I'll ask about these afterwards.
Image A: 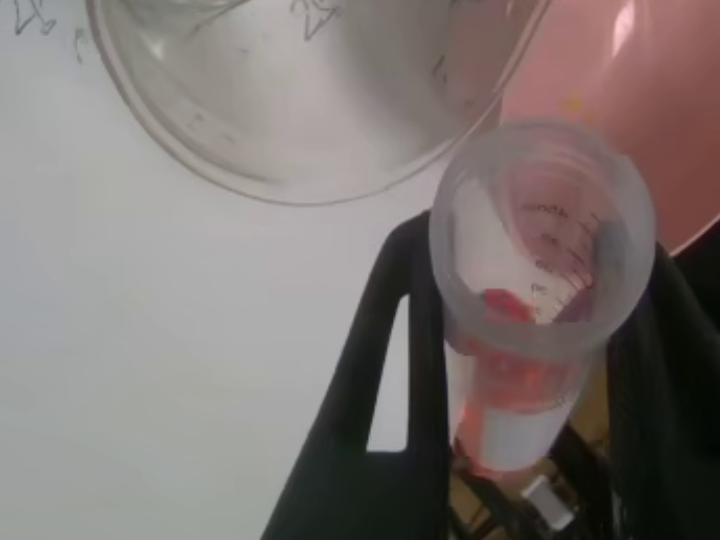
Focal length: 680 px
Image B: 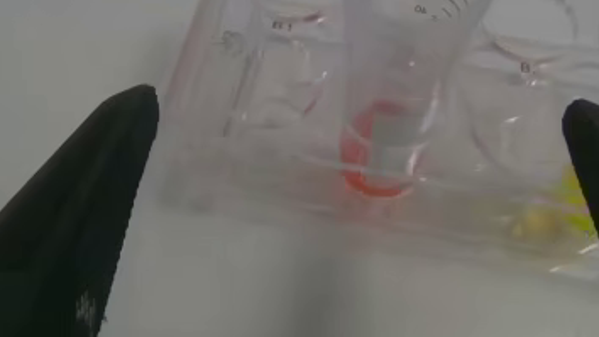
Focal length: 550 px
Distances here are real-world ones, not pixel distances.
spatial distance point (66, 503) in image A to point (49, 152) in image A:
15.9 cm.
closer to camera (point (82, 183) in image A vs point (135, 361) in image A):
Point (82, 183) in image A.
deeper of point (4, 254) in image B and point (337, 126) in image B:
Point (337, 126) in image B.
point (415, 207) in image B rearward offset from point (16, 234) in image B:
13.1 cm.
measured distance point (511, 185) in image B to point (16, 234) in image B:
17.9 cm.
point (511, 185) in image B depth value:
21.1 cm.
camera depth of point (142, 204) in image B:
21.5 cm.
